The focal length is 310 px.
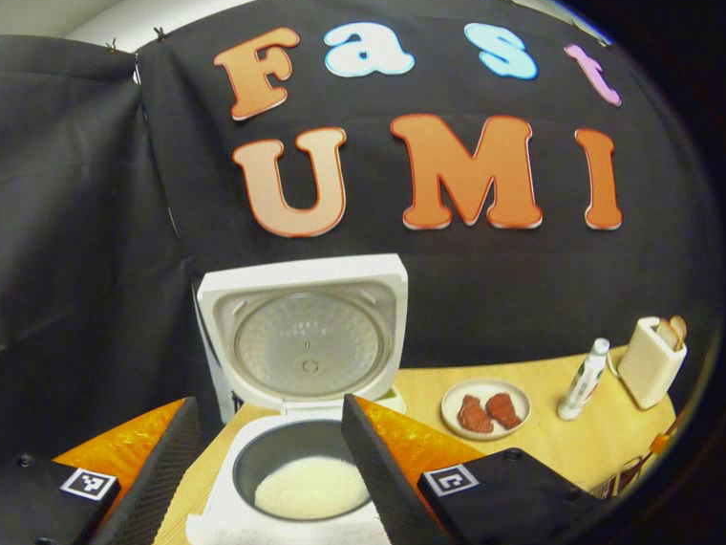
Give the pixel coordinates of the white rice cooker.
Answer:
(312, 516)

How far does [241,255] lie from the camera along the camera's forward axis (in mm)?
888

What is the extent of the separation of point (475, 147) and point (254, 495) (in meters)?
0.861

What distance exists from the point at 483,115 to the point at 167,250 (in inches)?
39.97

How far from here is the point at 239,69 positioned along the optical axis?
2.143 feet

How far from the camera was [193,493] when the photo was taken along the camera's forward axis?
338 mm

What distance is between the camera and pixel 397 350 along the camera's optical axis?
367 mm

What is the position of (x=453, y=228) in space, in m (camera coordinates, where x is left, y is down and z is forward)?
(-0.218, -0.113, 0.696)

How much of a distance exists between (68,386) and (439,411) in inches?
33.26

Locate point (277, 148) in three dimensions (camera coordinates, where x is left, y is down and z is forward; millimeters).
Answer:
(206, -378, 733)

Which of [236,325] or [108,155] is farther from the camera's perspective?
[108,155]

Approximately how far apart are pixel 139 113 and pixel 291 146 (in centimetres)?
57.5

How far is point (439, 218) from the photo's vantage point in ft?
2.282

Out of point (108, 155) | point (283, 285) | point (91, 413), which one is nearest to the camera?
point (283, 285)

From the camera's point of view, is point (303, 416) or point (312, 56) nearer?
point (303, 416)

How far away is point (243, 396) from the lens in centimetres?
37.9

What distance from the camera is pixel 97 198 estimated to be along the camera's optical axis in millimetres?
535

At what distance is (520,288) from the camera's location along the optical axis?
71.3cm
